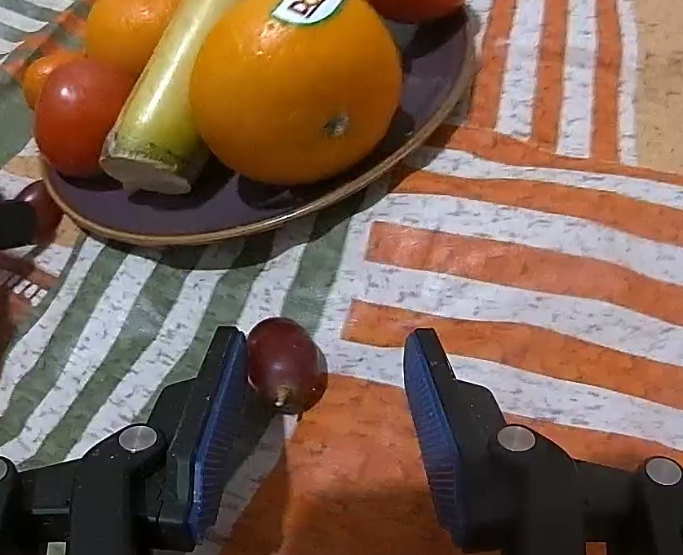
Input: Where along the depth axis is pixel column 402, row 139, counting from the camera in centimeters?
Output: The z-distance from the camera to pixel column 402, row 139 is 15.2 cm.
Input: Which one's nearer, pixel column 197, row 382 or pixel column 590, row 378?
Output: For pixel column 197, row 382 versus pixel column 590, row 378, closer to the camera is pixel column 197, row 382.
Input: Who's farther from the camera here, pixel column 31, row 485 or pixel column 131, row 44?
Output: Of pixel column 31, row 485 and pixel column 131, row 44, the one farther from the camera is pixel column 131, row 44.
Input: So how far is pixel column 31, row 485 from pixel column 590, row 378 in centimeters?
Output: The direct distance between pixel column 31, row 485 and pixel column 590, row 378 works out to 12.6 cm.
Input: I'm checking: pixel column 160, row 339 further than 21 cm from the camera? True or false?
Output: False.
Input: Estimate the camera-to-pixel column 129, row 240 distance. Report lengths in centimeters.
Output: The estimated depth of pixel column 129, row 240 from the camera is 15.2 cm.
